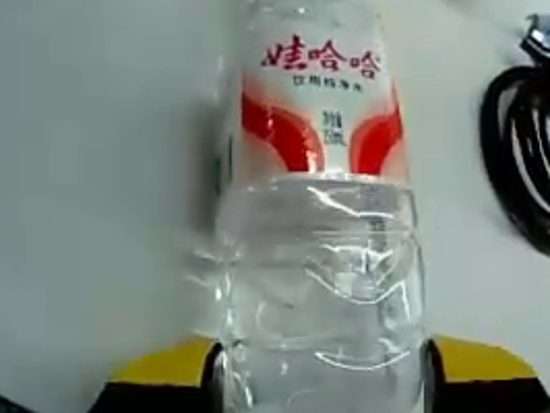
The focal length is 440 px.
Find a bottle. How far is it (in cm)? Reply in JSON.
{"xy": [321, 337], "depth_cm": 10.7}
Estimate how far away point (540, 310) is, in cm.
19.1
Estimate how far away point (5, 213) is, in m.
0.118
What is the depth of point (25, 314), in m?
0.109
